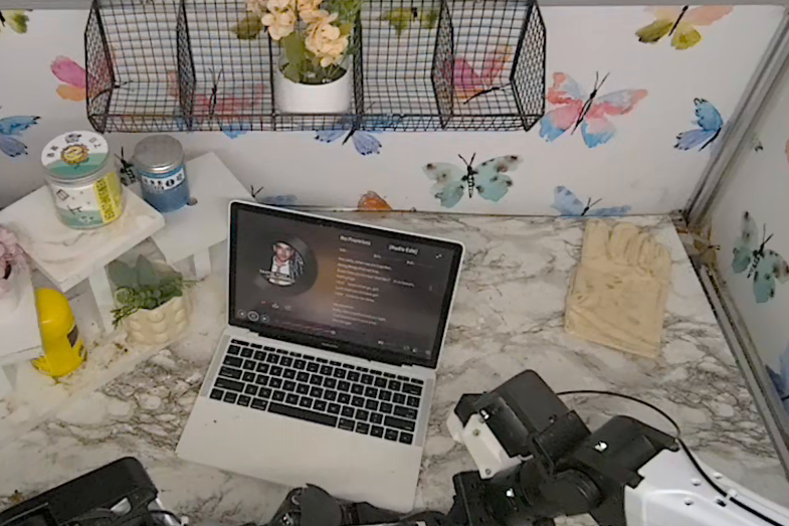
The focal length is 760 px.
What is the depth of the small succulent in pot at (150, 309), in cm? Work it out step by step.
True span ≈ 10.7 cm
Opposite edges: (111, 309), (189, 309)
Apparent span = 189 - 111 = 78 px
Distance = focal length × true span / apparent span = 760 × 10.7 / 78 = 104.3 cm
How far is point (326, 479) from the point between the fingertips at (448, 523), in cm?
19.4
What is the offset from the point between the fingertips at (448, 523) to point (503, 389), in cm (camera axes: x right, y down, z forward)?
1.7, -16.7, -15.8
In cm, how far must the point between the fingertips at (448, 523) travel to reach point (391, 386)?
23.7
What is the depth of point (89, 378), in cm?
102.8
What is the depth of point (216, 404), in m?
1.01
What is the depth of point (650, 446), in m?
0.59
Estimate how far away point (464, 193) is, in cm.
124.1
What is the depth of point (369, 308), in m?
1.00
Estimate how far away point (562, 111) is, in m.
1.12
